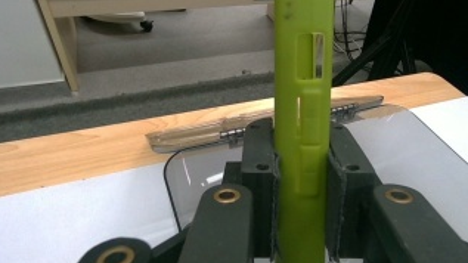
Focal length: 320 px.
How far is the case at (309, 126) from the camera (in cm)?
8.6
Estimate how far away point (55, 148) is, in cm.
36.9
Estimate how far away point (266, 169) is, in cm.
8.3
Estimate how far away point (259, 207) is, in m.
0.081
